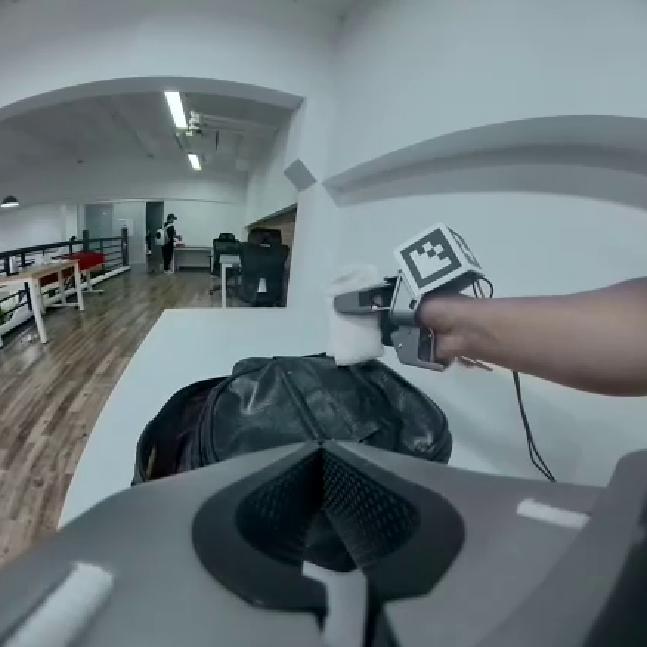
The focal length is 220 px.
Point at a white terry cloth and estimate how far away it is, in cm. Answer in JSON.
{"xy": [353, 340], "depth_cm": 32.0}
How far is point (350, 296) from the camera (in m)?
0.301
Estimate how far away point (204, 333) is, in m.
0.588
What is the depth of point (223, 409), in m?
0.266
